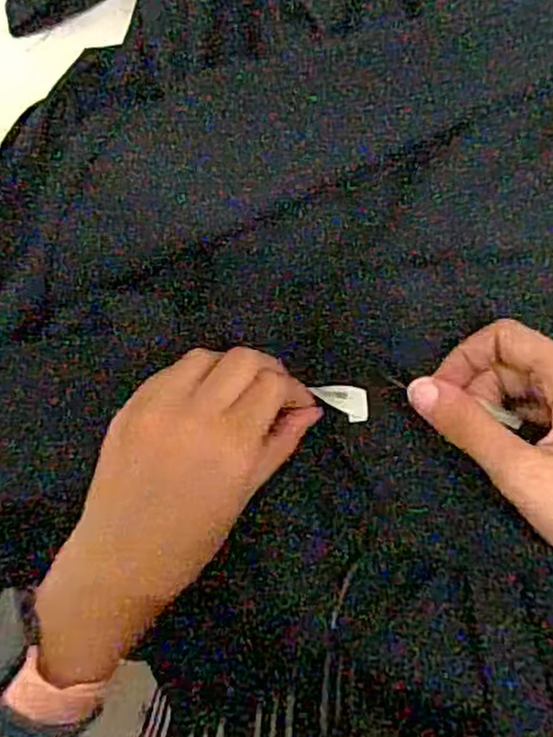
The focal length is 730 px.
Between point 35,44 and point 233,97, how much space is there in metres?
0.16

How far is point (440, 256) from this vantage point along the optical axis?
0.40 metres

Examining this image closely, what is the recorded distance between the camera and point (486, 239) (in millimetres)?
391

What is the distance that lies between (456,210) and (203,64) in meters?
0.17

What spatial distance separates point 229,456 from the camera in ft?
1.09

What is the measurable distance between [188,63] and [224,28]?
0.03m

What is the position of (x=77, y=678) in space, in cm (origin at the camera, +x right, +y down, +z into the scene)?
(-8.5, 12.8, 32.8)

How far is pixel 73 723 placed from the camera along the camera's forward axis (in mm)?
334

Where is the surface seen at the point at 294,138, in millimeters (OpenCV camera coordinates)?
(10, -135, 407)

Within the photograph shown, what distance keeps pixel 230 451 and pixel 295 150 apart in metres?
0.18

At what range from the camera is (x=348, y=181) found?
0.41 meters

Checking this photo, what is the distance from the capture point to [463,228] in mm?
394

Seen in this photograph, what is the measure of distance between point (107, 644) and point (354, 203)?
0.25m

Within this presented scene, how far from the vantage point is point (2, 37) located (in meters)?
0.46

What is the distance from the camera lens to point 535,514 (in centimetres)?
29.7

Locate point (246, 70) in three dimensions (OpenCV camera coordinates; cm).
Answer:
(-1.7, -17.7, 40.6)

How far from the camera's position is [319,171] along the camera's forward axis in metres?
0.41
